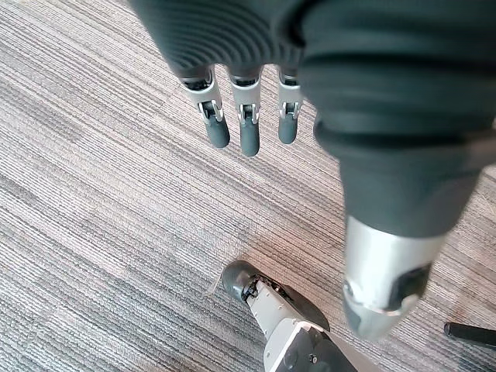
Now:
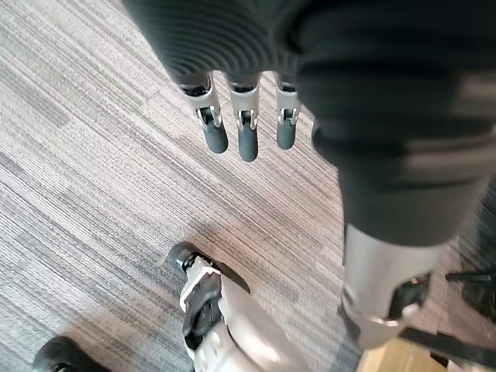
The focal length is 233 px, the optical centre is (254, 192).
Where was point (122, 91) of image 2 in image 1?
[139, 91]
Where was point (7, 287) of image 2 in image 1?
[31, 345]
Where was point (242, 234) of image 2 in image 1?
[304, 243]
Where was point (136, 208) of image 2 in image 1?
[173, 227]
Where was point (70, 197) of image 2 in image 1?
[94, 222]
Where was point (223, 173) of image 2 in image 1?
[268, 170]
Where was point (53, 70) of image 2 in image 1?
[60, 79]
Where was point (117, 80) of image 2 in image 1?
[131, 81]
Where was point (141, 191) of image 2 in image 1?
[176, 204]
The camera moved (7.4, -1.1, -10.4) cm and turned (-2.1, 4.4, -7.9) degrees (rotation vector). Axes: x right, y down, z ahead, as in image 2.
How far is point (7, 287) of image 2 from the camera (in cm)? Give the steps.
Same point in image 1: (31, 345)
Lens distortion: small
With the camera's turn undone = (31, 345) rotated by (2.1, -4.4, 7.9) degrees = (-21, 310)
Shift in x = -21 - 7 = -28 px
Pixels from centre = -21 - 254 = -275 px
Depth = (focal length * move right - pixels from centre * move ahead) / shift = (233 * 7.4 - (-275) * (-10.4)) / (-28) = (1724.2 - 2860) / (-28) = -1135.8 / (-28) = 40.6 cm
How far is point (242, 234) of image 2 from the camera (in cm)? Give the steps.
Same point in image 1: (304, 243)
Lens distortion: small
With the camera's turn undone = (304, 243) rotated by (2.1, -4.4, 7.9) degrees = (279, 239)
Shift in x = 279 - 242 = 37 px
Pixels from centre = 279 - 254 = 25 px
Depth = (focal length * move right - pixels from centre * move ahead) / shift = (233 * 7.4 - 25 * (-10.4)) / 37 = (1724.2 - (-260)) / 37 = 1984.2 / 37 = 53.6 cm
